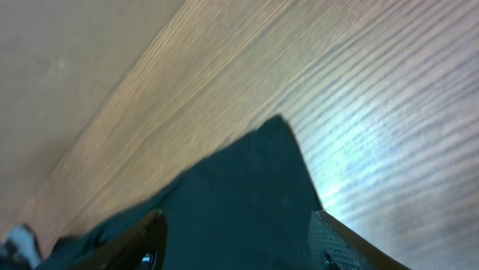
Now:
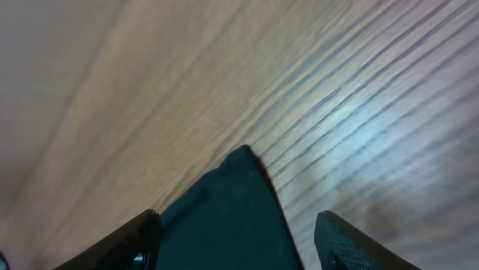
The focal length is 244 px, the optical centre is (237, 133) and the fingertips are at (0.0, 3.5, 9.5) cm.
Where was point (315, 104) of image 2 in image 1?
[325, 85]
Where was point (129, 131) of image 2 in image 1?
[175, 109]
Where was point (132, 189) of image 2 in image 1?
[176, 154]
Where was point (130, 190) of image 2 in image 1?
[175, 155]
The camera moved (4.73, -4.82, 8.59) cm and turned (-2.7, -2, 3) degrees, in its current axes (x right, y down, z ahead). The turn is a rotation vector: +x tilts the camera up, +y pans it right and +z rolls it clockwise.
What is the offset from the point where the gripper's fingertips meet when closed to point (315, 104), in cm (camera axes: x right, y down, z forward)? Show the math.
Match in image 1: (325, 85)
Lens distortion: small
With the camera's turn undone = (325, 85) rotated by (2.7, 2, -3) degrees = (333, 67)
Disparity in y = 67 − 104 = -37 px
Pixels from centre = 67 − 133 = -66 px
Depth = (focal length × move down − pixels from centre × move ahead) / disparity = (244 × (-4.82) − (-66) × 8.59) / (-37) = (-1176.08 − (-566.94)) / (-37) = -609.14 / (-37) = 16.5 cm
Right of the camera = (x − centre x) × depth / focal length = (315 − 237) × 16.5 / 244 = 5.3 cm
Down from the camera = (y − centre y) × depth / focal length = (104 − 133) × 16.5 / 244 = -2.0 cm
From the fingertips = (right, down, depth) − fingertips = (5.3, -2.0, 16.5) − (0.0, 3.5, 9.5) = (5.3, -5.5, 7.0) cm
Between the fingers? no
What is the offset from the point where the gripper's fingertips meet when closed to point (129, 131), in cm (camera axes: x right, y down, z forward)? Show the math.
Match in image 1: (175, 109)
Lens distortion: small
With the camera's turn undone = (175, 109) rotated by (2.7, 2, -3) degrees = (182, 101)
Disparity in x = 182 − 129 = 53 px
Pixels from centre = 182 − 237 = -55 px
Depth = (focal length × move right − pixels from centre × move ahead) / disparity = (244 × 4.73 − (-55) × 8.59) / 53 = (1154.12 − (-472.45)) / 53 = 1626.57 / 53 = 30.7 cm
Right of the camera ≈ -13.7 cm
Down from the camera ≈ -0.3 cm
From the fingertips = (right, down, depth) − fingertips = (-13.7, -0.3, 30.7) − (0.0, 3.5, 9.5) = (-13.7, -3.8, 21.2) cm
Between the fingers? no
